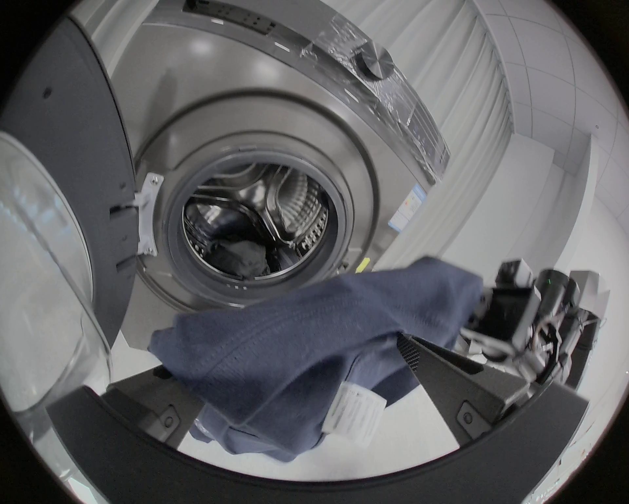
Taking depth into account, the point at (264, 228) and the point at (405, 116) are 50.6 centimeters apart.
The range from the camera to the point at (263, 133) is 18.1 centimeters.
The camera is separated from the point at (370, 220) by 33.5 centimeters.
The point at (223, 214) and the point at (370, 177) are 45.1 centimeters apart.
Of the point at (223, 214) and the point at (264, 228), the one in front from the camera's view is the point at (223, 214).
